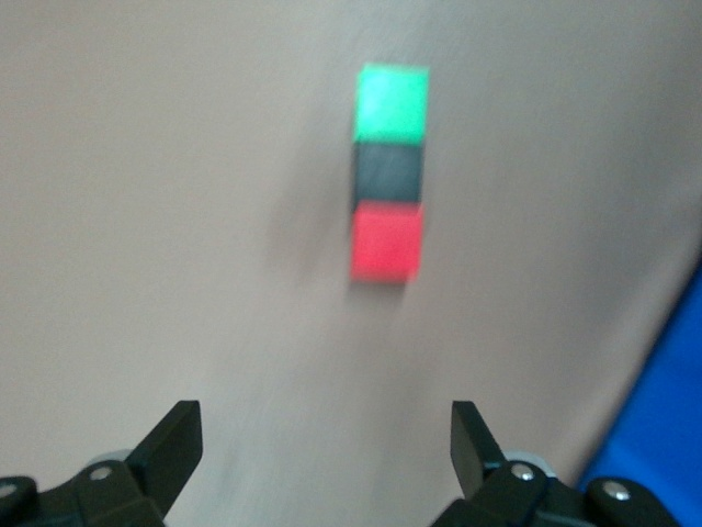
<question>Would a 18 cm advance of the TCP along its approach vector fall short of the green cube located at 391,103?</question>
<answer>nope</answer>
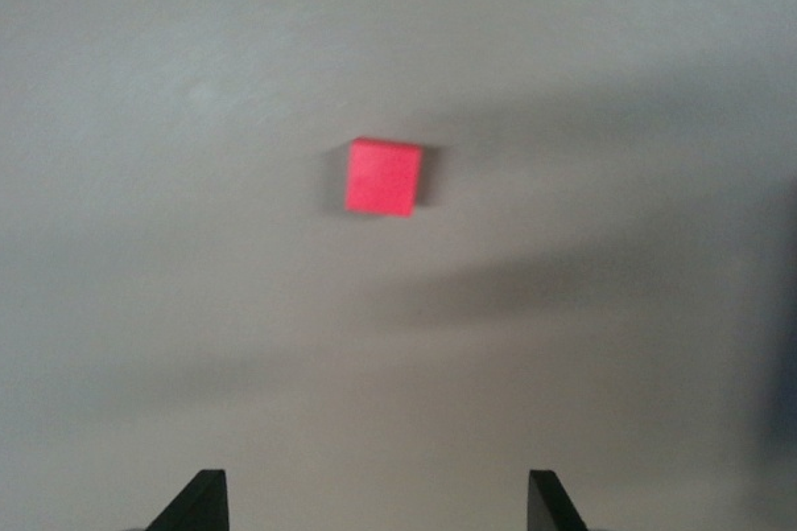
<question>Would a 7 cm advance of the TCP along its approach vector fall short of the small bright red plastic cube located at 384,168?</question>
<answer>yep</answer>
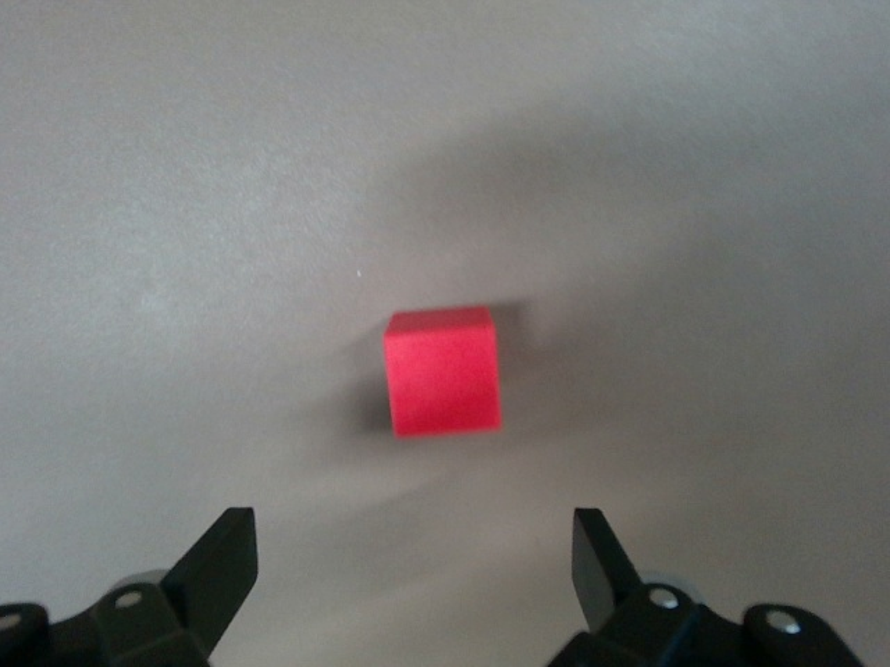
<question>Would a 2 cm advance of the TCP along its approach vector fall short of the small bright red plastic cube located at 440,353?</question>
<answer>nope</answer>
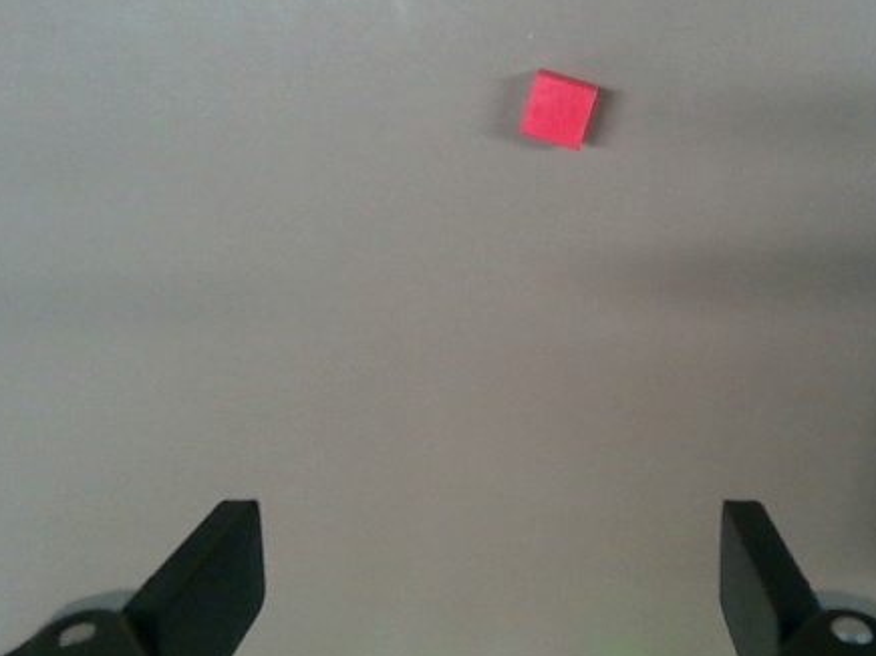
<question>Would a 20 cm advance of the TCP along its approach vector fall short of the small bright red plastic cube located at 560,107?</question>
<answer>yep</answer>
